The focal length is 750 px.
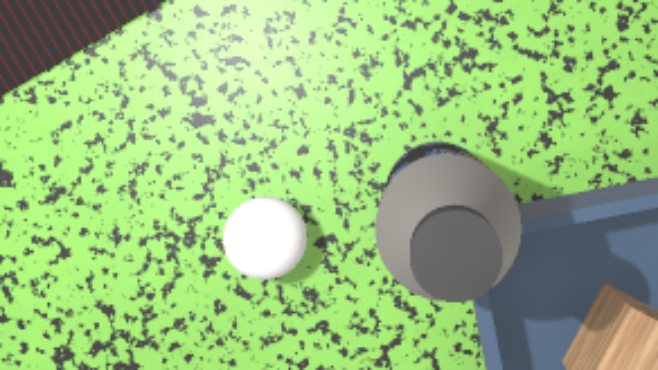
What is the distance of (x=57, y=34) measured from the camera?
135.8 cm

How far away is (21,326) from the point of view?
1.442 ft

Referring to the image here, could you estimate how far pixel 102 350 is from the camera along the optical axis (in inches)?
17.17

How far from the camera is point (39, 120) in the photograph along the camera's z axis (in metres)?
0.426

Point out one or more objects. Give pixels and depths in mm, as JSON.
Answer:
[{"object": "bottle", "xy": [447, 235], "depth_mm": 237}, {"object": "block", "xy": [641, 359], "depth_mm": 351}, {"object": "ball", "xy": [264, 238], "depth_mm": 376}]
